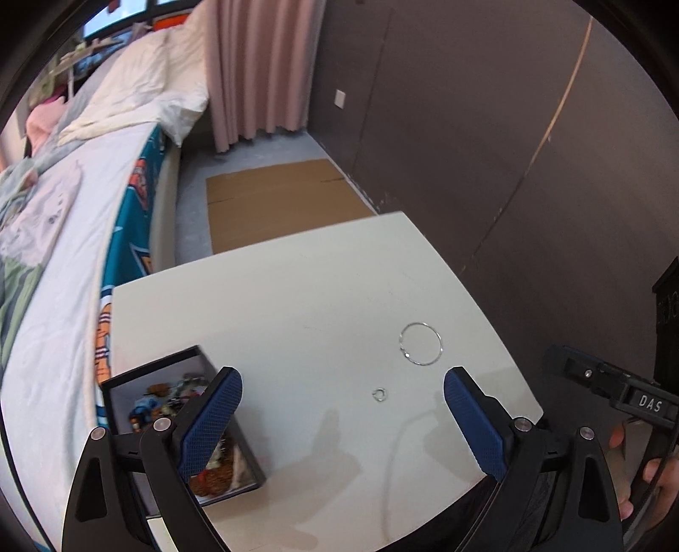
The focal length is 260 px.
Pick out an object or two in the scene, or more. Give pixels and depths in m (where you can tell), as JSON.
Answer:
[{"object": "white table", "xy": [297, 297], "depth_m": 0.285}, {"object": "black jewelry box", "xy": [242, 454], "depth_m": 0.144}, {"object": "small ring", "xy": [379, 394]}, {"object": "thin silver bangle", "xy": [420, 344]}]

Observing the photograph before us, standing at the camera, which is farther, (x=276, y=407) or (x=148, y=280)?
(x=148, y=280)

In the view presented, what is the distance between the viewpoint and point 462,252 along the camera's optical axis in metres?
0.738

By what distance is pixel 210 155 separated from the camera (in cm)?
124.8

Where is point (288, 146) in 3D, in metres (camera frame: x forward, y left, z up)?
(1.394, 0.326, 0.909)

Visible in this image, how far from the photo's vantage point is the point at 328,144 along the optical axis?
133.1 centimetres

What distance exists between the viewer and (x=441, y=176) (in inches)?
28.23

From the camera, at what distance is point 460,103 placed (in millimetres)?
537

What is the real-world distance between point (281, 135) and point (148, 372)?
1740mm

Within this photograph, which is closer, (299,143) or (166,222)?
(166,222)

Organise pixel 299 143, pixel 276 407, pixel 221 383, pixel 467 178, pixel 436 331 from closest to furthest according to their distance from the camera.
1. pixel 221 383
2. pixel 276 407
3. pixel 436 331
4. pixel 467 178
5. pixel 299 143

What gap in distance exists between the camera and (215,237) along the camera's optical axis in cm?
90.6

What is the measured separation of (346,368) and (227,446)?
0.436ft

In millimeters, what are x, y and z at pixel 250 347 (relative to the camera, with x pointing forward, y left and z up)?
(244, 90, -52)

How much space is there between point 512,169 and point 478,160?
11.0cm

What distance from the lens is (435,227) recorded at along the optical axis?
817 mm

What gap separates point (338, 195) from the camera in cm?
115.1

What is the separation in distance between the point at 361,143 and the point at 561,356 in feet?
3.853
